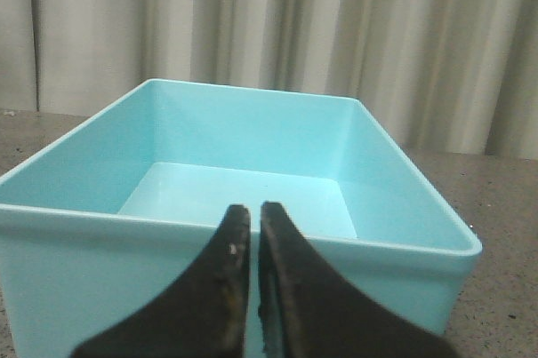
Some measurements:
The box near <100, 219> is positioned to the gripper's left.
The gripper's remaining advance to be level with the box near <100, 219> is 7.7 centimeters.
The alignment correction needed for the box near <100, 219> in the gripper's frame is 6.9 centimeters to the left and 3.6 centimeters down.
